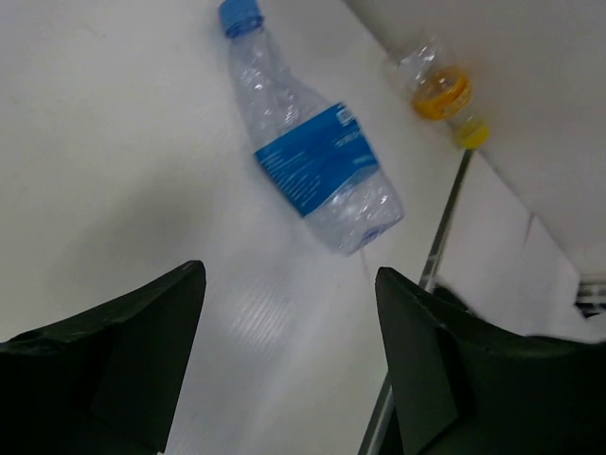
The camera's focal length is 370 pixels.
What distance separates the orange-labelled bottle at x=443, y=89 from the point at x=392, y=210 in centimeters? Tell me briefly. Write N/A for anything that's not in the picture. roughly 18.3cm
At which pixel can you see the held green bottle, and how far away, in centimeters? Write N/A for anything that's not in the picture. N/A
